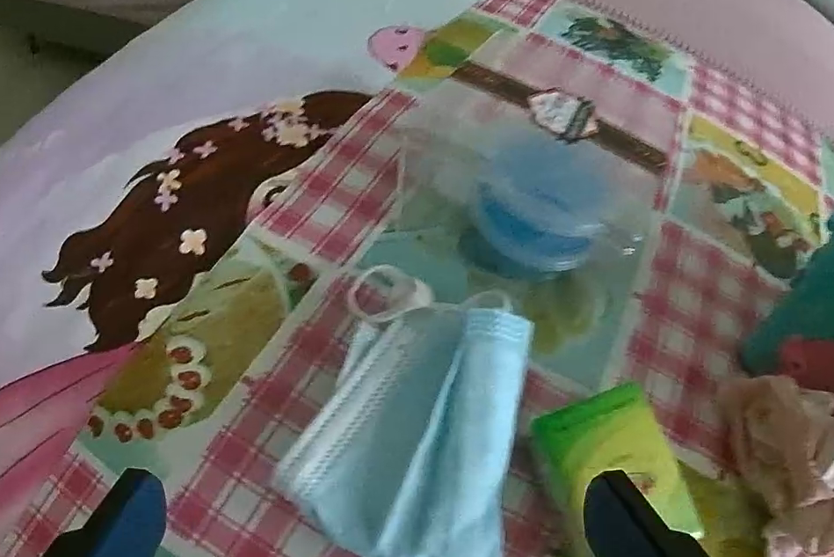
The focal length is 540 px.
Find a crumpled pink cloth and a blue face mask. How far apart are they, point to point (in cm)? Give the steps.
Crumpled pink cloth: pixel (814, 470), depth: about 14.1 cm
Blue face mask: pixel (418, 435), depth: about 16.5 cm
Gap across the image: about 14.6 cm
Depth gap = 16.5 - 14.1 = 2.4 cm
Total distance = sqrt(gap across the image^2 + depth gap^2) = sqrt(14.6^2 + 2.4^2) = 14.8 cm
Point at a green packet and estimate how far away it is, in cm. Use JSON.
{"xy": [632, 437], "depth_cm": 16.9}
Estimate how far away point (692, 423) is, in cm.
19.6
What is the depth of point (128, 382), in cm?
19.5
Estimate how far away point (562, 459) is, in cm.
16.7
